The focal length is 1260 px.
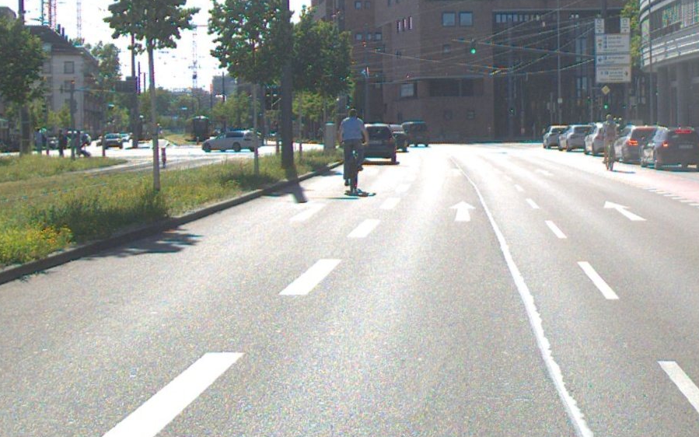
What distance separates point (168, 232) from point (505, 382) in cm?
1107

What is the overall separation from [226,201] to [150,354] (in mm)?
14461

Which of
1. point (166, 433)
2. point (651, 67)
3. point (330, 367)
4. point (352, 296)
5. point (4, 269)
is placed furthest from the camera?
point (651, 67)

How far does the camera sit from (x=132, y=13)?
23.5 metres

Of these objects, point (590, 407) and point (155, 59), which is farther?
point (155, 59)

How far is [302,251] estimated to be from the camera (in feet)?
51.1

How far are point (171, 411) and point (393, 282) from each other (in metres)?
5.63

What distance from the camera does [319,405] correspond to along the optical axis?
718 cm

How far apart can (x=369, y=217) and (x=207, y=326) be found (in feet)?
35.4

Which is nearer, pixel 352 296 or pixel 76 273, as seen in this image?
pixel 352 296

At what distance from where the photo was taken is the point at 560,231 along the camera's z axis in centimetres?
1784

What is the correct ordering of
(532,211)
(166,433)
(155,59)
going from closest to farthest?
1. (166,433)
2. (532,211)
3. (155,59)

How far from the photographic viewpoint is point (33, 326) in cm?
1013

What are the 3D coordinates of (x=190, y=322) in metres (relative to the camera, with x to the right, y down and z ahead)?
(-1.24, 0.78, 10.27)

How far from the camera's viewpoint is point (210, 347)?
29.9ft

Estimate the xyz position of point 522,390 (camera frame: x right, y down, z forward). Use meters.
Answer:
(1.02, 0.97, 7.43)

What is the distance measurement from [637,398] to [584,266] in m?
6.60

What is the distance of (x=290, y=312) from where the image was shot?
419 inches

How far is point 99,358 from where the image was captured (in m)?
8.68

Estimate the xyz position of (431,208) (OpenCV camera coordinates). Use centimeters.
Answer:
(148, -17, 2268)

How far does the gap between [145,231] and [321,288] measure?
604cm

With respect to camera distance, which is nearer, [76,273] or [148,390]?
[148,390]

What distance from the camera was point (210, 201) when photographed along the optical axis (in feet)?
77.9
